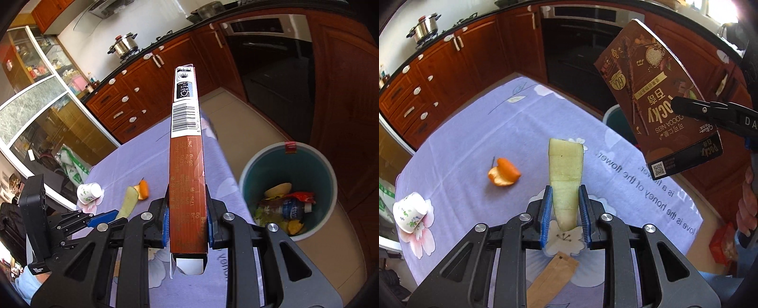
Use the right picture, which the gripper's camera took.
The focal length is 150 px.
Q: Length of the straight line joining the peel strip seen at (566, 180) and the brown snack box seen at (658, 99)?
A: 125 mm
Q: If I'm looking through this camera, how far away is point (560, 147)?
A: 134 mm
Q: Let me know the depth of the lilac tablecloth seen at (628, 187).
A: 217 mm
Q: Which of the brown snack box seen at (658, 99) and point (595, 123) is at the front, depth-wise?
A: the brown snack box seen at (658, 99)
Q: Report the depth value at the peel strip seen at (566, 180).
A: 124 mm
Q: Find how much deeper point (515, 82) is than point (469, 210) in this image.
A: 192 mm
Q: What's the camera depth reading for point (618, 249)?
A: 52 mm
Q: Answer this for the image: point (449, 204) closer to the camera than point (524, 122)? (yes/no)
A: yes
